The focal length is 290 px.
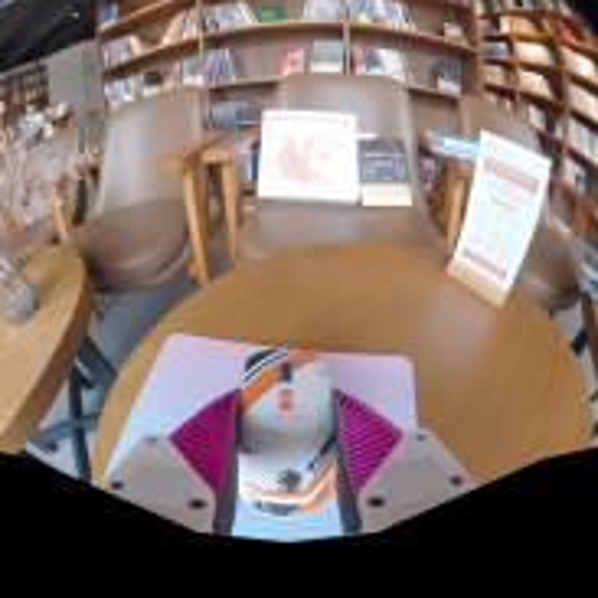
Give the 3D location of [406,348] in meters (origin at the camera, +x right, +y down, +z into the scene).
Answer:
(0.116, 0.054, 0.291)

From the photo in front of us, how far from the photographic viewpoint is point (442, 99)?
146.3 centimetres

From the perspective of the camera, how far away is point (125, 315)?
1056 millimetres

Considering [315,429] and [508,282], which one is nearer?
[315,429]

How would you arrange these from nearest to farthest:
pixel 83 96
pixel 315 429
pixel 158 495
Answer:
pixel 158 495 < pixel 315 429 < pixel 83 96

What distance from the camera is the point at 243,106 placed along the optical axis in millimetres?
1452

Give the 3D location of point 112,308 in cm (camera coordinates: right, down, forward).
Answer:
(-82.7, 5.5, 108.0)

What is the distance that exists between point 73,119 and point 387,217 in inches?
245.97

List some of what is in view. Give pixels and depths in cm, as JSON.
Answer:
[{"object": "framed board", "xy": [308, 155], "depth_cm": 76.3}, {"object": "round wooden table", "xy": [413, 312], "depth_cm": 32.9}, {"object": "white mouse", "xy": [285, 429], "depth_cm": 13.2}, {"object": "standing sign", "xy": [498, 214], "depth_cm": 28.8}]

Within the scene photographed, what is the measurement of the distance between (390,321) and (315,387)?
0.653ft

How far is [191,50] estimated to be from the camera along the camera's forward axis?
1.26m

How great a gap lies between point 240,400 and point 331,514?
13.2cm

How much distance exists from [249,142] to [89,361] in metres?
0.69

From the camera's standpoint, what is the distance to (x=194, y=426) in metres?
0.11

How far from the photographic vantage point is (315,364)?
0.509 ft

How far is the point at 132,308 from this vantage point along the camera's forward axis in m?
1.08

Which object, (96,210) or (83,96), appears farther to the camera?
(83,96)

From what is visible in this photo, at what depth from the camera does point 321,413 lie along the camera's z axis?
0.453 feet
